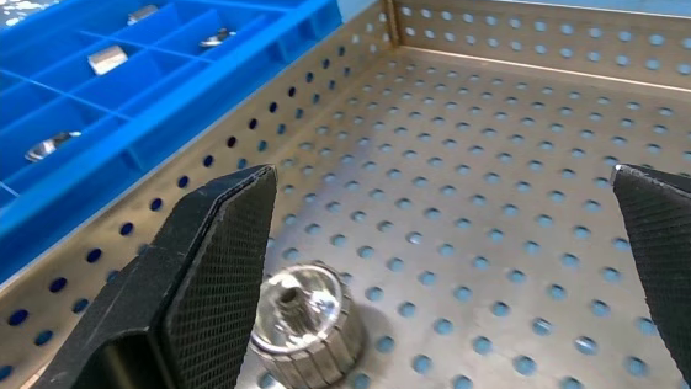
Q1. How wide is the roller, for grasping purposes?
A1. ~0.034 m

